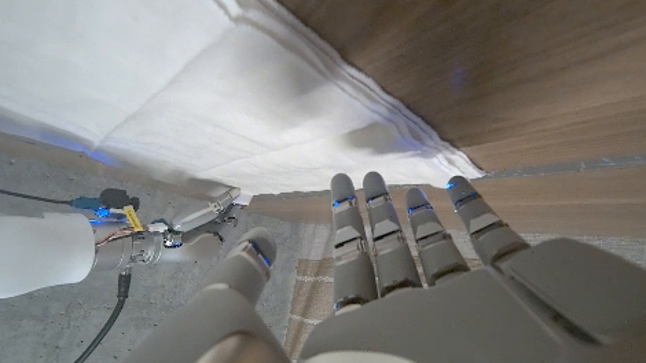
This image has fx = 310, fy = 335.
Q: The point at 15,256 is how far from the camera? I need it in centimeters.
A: ~29.4 centimeters
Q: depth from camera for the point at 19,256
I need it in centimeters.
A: ~29.6 centimeters
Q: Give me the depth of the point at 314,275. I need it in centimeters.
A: ~87.0 centimeters
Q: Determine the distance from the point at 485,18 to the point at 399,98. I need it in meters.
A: ~0.058 meters
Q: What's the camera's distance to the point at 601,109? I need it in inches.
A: ~5.4 inches
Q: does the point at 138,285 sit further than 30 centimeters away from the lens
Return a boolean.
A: true
